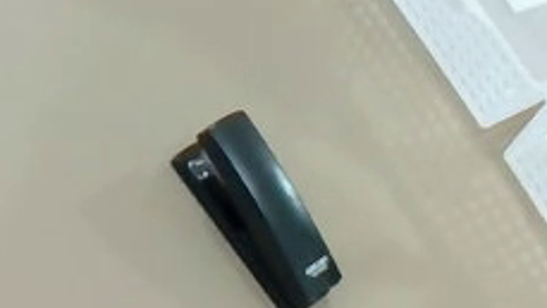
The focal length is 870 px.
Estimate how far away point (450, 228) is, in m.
0.549
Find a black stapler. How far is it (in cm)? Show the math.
Pixel: (232, 173)
Endpoints: (205, 133), (316, 299)
Size in pixels = √((316 - 205)² + (299 - 133)²) = 200 px
Physical size ≈ 11.1 cm
Distance = focal length × physical size / size in pixels = 870 × 11.1 / 200 = 48.3 cm
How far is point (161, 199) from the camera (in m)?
0.508
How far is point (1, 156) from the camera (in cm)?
49.5
